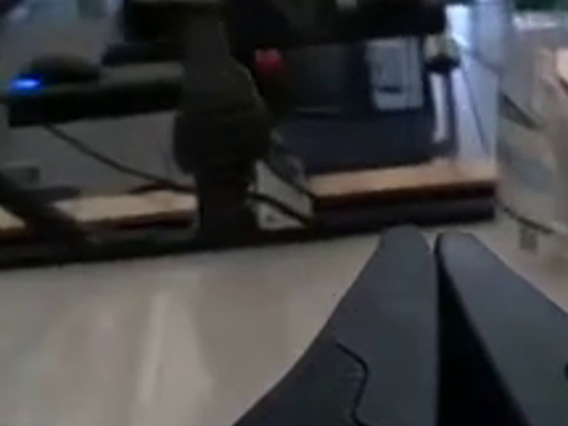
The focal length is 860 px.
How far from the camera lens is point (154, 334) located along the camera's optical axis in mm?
710

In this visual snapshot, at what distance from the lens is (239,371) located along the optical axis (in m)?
0.650

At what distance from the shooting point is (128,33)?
0.517 metres

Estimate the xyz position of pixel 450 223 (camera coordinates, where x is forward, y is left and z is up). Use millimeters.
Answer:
(854, -166, -10)

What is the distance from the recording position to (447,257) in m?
0.098

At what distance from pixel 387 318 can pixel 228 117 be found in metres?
0.725

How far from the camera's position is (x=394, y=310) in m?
0.082

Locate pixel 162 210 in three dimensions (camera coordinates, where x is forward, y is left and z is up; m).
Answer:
(0.908, 0.124, 0.004)

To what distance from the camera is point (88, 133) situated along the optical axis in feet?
4.041

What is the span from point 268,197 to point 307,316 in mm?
176

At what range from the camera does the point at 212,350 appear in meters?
0.680

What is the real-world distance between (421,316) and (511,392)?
0.048 feet

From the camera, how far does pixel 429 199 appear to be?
0.885 metres

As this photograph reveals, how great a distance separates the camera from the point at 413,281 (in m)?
0.090

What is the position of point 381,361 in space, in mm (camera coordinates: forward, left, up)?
(73, -8, -12)

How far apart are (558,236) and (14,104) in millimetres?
831
